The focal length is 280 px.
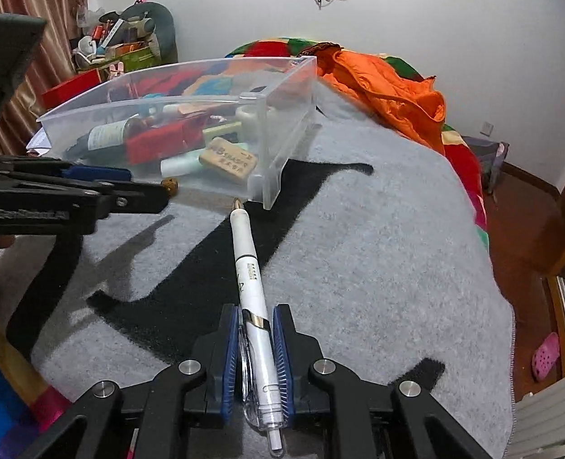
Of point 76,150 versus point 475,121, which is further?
point 475,121

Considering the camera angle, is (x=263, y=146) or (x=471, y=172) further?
(x=471, y=172)

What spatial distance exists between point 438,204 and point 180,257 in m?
0.189

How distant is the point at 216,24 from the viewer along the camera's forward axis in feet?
4.808

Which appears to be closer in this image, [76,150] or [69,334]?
[69,334]

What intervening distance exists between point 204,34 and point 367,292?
2.040 metres

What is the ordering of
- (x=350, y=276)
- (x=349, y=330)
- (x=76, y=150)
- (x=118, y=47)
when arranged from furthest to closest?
(x=118, y=47) → (x=76, y=150) → (x=350, y=276) → (x=349, y=330)

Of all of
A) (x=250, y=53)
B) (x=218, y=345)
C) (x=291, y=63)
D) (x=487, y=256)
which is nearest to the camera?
(x=218, y=345)

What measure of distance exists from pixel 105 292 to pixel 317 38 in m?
1.815

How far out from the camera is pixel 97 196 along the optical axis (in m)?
0.102

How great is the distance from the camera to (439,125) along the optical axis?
0.436 meters

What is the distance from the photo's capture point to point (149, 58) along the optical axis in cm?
147.2

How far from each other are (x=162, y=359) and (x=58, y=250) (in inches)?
4.77

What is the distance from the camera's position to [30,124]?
46.41 inches

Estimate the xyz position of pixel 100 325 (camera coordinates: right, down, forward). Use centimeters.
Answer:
(-9.0, 4.7, 11.1)

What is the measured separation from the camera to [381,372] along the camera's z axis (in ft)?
0.350

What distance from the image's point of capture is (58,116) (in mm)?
178

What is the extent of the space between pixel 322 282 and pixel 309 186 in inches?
3.22

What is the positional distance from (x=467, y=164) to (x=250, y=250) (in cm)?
66.9

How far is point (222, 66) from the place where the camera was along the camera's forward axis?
27.1 centimetres

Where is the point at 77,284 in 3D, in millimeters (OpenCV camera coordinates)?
(-119, 31, 129)

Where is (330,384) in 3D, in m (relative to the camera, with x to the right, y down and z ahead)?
(0.014, 0.043, 0.069)

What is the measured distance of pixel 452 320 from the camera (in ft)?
0.405
